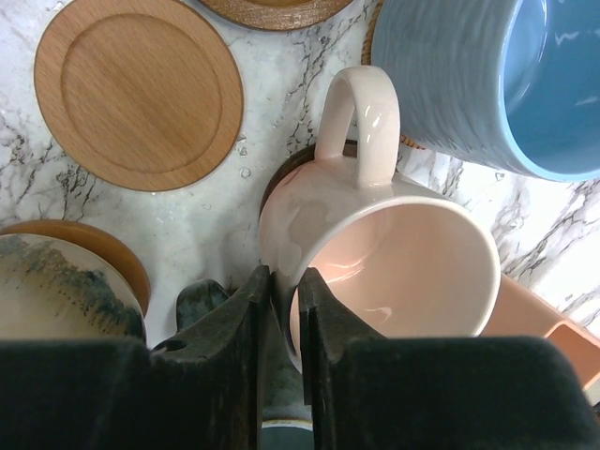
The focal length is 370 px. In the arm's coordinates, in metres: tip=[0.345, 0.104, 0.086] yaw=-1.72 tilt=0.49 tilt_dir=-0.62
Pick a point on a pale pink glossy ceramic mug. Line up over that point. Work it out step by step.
Pale pink glossy ceramic mug: at (400, 253)
Spot straight below the gripper: (284, 271)
Offset right in the picture ~ 0.068 m
Offset up in the picture ~ -0.015 m (as if seen from straight overhead; perspective puts the point's pixel above the landing spot)
Picture right, in the arm's axes = (cos(yaw), sin(yaw)) = (cos(-1.72), sin(-1.72)) = (-0.149, -0.989)
Picture up, in the arm's axes = (-sin(yaw), cos(yaw)) = (0.989, -0.149)
Move = offset right * picture right + offset up * picture up = 0.068 * (-0.149, -0.989) + (-0.015) * (0.989, -0.149) = (-0.025, -0.065) m
New position = tip + move = (0.345, 0.104) + (-0.025, -0.065) = (0.320, 0.039) m
Length of the move = sqrt((-0.025)**2 + (-0.065)**2) = 0.070 m
Lined up before moving (within 0.02 m)? 0.070 >= 0.02, so no
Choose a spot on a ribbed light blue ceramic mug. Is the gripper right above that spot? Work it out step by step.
Ribbed light blue ceramic mug: at (494, 77)
Spot straight below the gripper: (284, 271)
Offset right in the picture ~ 0.064 m
Offset up in the picture ~ 0.074 m
Picture right, in the arm's axes = (cos(yaw), sin(yaw)) = (cos(-1.72), sin(-1.72)) = (-0.149, -0.989)
Picture up, in the arm's axes = (-sin(yaw), cos(yaw)) = (0.989, -0.149)
Move = offset right * picture right + offset up * picture up = 0.064 * (-0.149, -0.989) + 0.074 * (0.989, -0.149) = (0.064, -0.074) m
New position = tip + move = (0.345, 0.104) + (0.064, -0.074) = (0.409, 0.030) m
Length of the move = sqrt(0.064**2 + (-0.074)**2) = 0.098 m
Lined up (within 0.02 m)? 0.098 >= 0.02, so no
